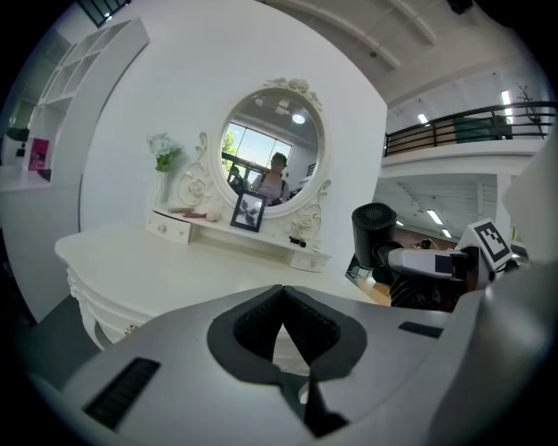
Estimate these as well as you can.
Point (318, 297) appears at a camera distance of 8.6cm.
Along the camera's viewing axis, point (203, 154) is 44.8cm out.
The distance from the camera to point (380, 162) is 70.3cm.
